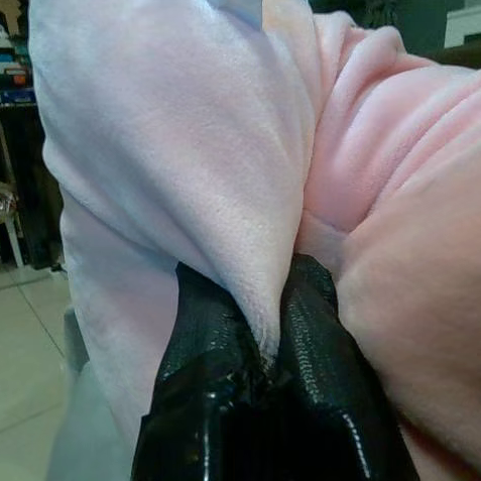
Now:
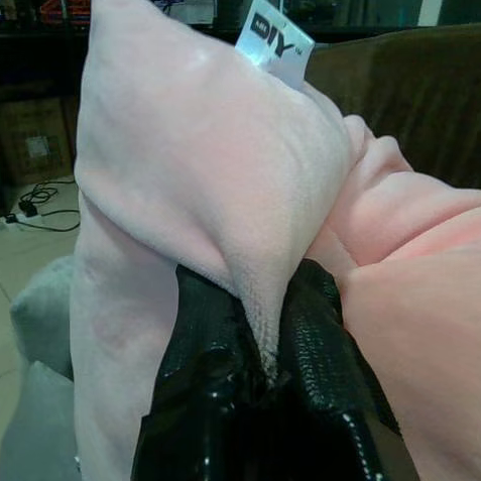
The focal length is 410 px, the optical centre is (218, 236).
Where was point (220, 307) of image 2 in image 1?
on the gripper
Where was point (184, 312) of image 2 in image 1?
on the gripper
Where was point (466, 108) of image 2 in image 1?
out of view
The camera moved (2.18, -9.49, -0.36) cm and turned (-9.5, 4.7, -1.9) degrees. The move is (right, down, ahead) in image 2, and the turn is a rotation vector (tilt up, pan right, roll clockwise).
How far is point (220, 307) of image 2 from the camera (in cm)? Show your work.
In image 1: it moves with the camera, so can't triangulate
Estimated depth ≈ 6.8 cm
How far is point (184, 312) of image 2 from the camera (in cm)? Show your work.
In image 1: it moves with the camera, so can't triangulate
Estimated depth ≈ 7.0 cm
